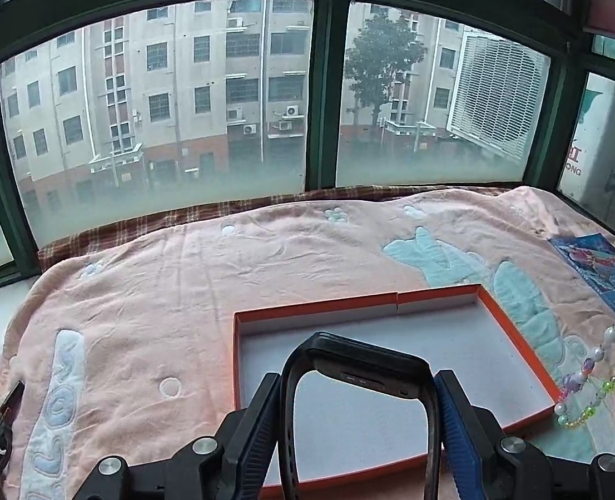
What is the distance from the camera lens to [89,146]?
1.597 feet

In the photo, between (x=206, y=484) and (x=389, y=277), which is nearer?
(x=206, y=484)

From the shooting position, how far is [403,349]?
1.126ft

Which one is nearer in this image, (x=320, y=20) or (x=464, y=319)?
(x=464, y=319)

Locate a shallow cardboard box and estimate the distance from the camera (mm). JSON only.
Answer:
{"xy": [519, 342], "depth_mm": 313}

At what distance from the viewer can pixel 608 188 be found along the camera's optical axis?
832mm

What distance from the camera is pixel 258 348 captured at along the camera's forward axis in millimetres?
348

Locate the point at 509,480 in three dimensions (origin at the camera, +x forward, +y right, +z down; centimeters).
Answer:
(5.6, 4.6, 5.4)

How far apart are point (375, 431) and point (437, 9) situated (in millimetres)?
665

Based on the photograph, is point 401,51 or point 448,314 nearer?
point 448,314

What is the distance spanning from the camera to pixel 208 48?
46.9 cm

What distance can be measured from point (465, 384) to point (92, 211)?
64.9cm

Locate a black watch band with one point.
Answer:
[358,369]

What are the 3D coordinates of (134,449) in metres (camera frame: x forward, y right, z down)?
(0.246, -0.167, 0.172)

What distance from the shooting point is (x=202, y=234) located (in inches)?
21.12

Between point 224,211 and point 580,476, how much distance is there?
1.971ft

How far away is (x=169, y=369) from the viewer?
1.072 feet

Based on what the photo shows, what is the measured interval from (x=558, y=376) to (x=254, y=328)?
0.354m

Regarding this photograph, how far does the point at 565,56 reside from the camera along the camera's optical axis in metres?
0.566

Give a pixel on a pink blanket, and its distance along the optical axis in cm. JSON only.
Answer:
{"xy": [180, 292], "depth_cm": 42.9}
